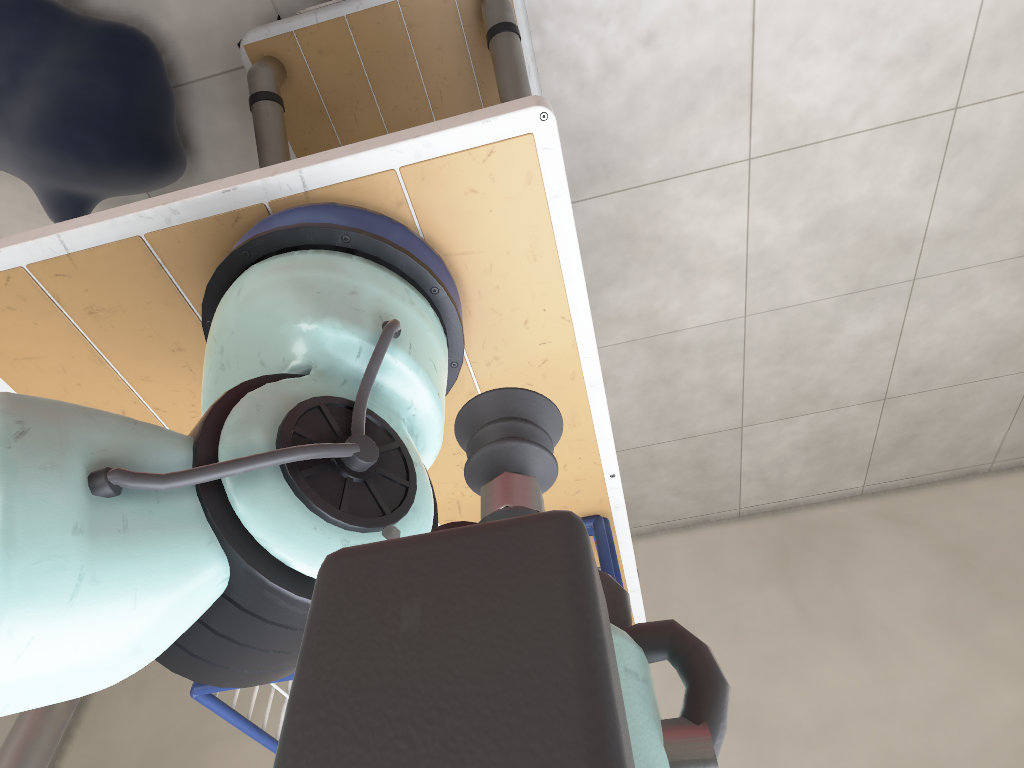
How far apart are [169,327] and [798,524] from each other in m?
2.252

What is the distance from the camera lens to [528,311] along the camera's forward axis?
17.37 inches

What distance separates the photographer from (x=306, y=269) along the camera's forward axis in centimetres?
33.1

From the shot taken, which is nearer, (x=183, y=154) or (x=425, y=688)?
(x=425, y=688)

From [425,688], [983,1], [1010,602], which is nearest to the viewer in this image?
[425,688]

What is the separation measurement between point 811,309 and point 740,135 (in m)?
0.574

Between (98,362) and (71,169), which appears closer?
(98,362)

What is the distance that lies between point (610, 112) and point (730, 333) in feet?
2.392

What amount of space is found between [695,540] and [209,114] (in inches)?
79.50

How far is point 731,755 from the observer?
170.3 centimetres

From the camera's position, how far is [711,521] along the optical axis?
2.272m

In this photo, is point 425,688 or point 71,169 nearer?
point 425,688

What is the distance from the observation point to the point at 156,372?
0.461 metres

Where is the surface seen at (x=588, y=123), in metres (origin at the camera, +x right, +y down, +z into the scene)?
(0.167, -0.569, 1.291)

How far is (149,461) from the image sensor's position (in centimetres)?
21.7

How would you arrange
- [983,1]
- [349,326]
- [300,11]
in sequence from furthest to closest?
[983,1] > [300,11] > [349,326]

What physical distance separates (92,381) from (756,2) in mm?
1301

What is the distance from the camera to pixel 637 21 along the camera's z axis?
116.9 cm

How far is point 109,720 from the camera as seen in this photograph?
2244 mm

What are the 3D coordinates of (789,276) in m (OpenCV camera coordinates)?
(0.738, -0.286, 1.571)

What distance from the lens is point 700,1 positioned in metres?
1.152

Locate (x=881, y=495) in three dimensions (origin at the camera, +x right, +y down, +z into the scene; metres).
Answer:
(1.369, 0.413, 2.188)

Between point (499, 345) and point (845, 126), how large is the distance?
4.168 feet
